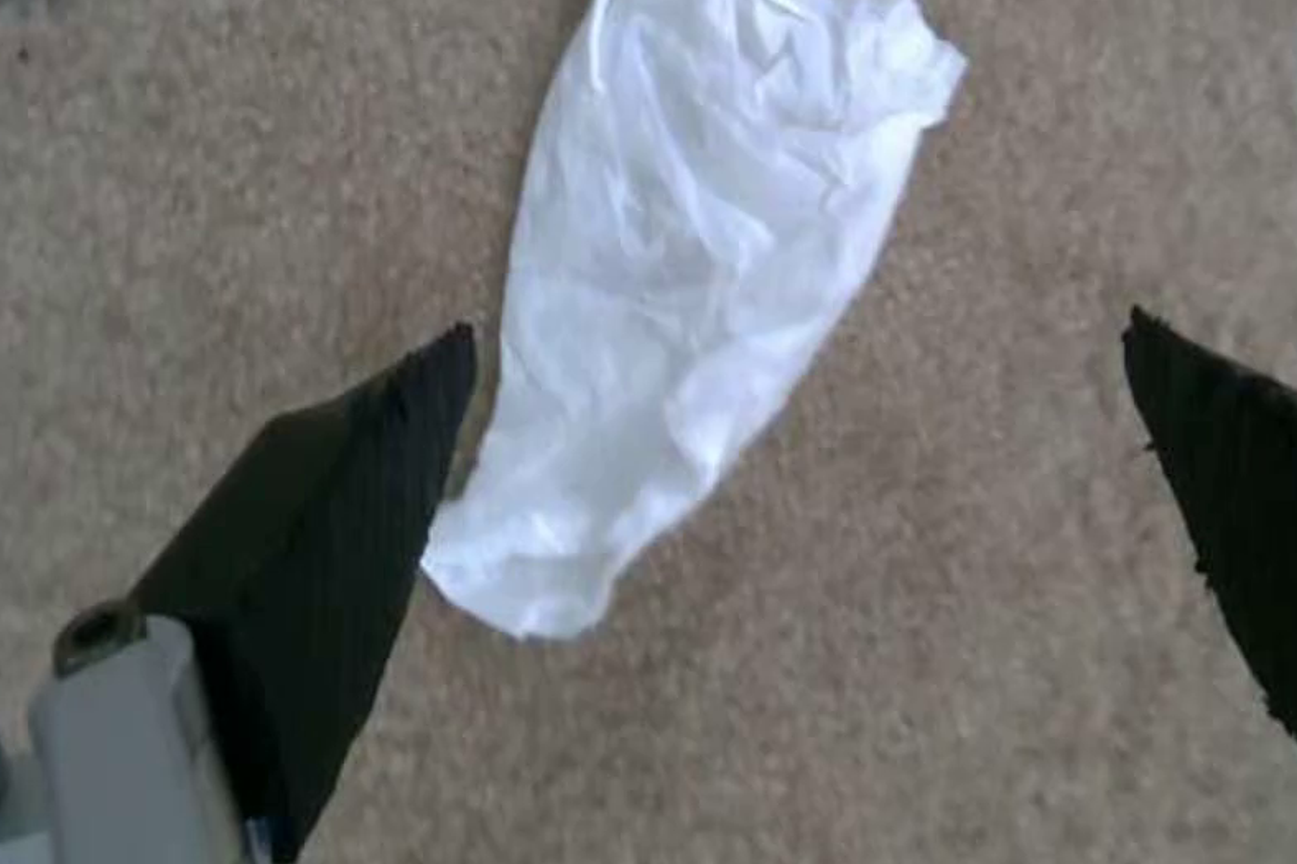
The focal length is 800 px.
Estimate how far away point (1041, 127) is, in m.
0.182
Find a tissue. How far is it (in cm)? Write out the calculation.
Location: (690, 239)
Edge pixels: (528, 163), (867, 278)
Size in the image = sqrt((867 - 528)^2 + (278 - 163)^2) = 358 px
Real size: about 7.3 cm
Depth = focal length * real size / size in the image = 800 * 7.3 / 358 = 16.3 cm
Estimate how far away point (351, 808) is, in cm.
15.3
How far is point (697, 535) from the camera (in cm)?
16.6
